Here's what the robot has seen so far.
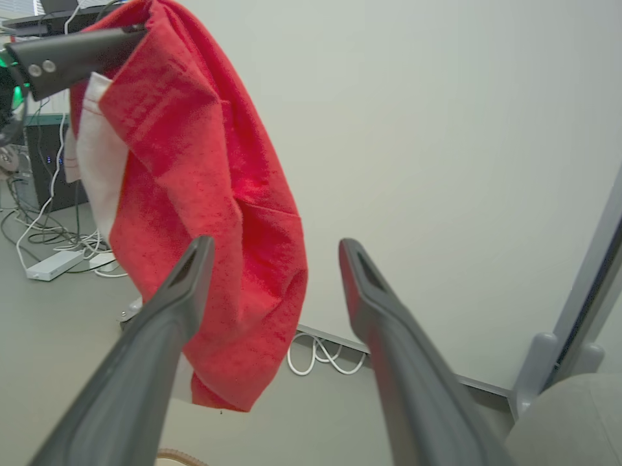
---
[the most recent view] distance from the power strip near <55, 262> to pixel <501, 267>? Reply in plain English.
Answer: From the power strip near <55, 262> to pixel <501, 267> it is 139.0 cm.
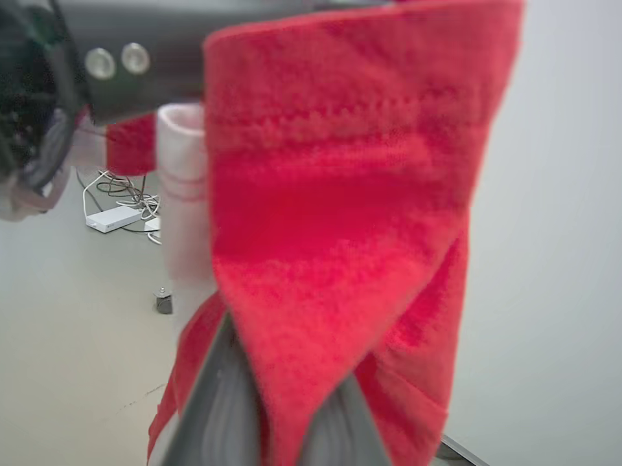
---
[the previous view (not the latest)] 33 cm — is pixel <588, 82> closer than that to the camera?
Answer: No
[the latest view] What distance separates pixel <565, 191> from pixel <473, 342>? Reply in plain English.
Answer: The straight-line distance between pixel <565, 191> and pixel <473, 342> is 30.2 cm.
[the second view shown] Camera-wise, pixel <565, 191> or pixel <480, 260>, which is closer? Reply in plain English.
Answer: Of pixel <565, 191> and pixel <480, 260>, the shallower in depth is pixel <565, 191>.
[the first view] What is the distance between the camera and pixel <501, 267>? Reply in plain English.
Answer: The camera is separated from pixel <501, 267> by 65.4 cm.
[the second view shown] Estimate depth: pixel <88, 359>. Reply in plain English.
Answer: Measured from the camera, pixel <88, 359> is 63.6 cm away.
